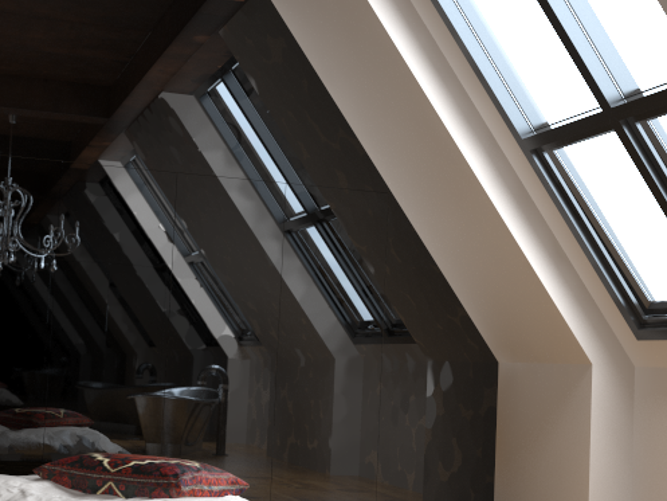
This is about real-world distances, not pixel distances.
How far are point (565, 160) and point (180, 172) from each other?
2.23m

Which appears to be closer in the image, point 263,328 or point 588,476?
point 588,476

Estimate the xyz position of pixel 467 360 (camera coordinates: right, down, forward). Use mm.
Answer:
(833, 685, 7414)

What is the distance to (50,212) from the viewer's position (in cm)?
664

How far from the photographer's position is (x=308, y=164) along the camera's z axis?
23.5 ft

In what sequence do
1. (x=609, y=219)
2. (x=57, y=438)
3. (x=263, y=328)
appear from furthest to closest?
(x=263, y=328)
(x=57, y=438)
(x=609, y=219)

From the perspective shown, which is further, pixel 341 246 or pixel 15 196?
pixel 341 246

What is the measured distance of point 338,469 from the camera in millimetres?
7080

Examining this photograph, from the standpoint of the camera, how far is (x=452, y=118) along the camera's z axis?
20.6ft

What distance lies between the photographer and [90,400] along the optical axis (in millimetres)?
6625

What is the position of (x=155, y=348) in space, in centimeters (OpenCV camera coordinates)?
(-102, 56, 677)

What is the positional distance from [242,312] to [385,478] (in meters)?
1.34

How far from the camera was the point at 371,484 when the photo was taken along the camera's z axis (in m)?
7.14

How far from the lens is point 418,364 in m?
7.30

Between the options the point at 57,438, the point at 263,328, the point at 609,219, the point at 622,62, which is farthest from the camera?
the point at 263,328

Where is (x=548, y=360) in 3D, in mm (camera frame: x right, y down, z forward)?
(1235, 634, 6881)

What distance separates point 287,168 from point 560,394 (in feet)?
6.76

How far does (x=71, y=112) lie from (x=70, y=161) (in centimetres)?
28

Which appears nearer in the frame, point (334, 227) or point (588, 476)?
point (588, 476)

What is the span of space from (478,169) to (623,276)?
3.05 ft

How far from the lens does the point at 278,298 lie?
23.1ft

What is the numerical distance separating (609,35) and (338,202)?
2.42 m

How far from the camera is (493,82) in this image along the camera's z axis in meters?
6.08
